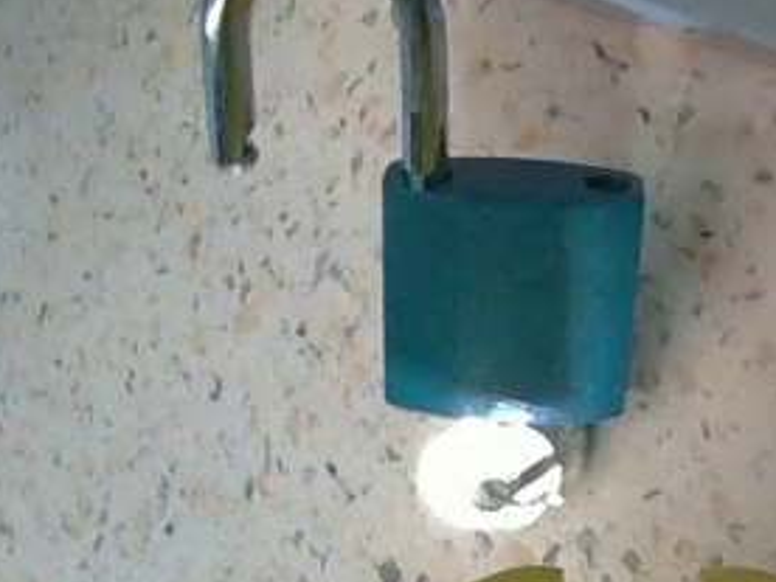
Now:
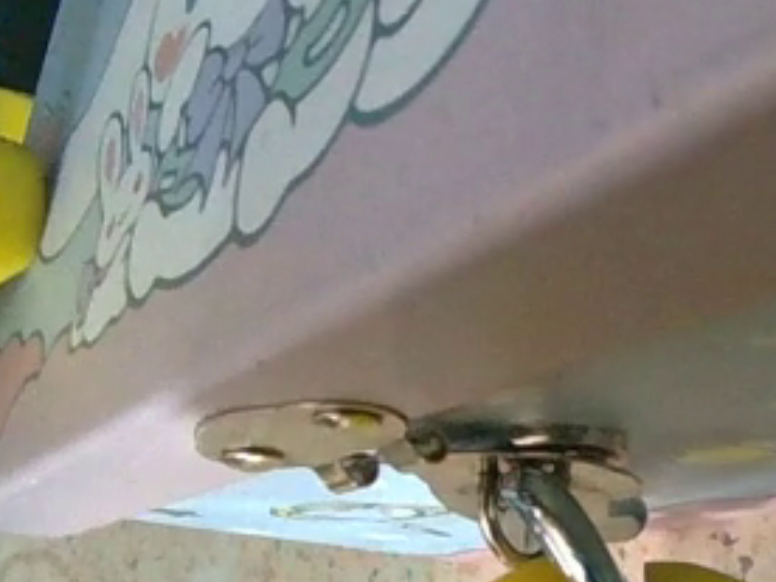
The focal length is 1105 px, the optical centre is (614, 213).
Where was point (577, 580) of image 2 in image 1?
moved
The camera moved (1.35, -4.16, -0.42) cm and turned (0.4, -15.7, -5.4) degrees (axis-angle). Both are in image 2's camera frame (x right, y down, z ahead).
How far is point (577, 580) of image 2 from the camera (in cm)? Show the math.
Match in image 1: it moved, so can't triangulate
Depth ≈ 8.4 cm
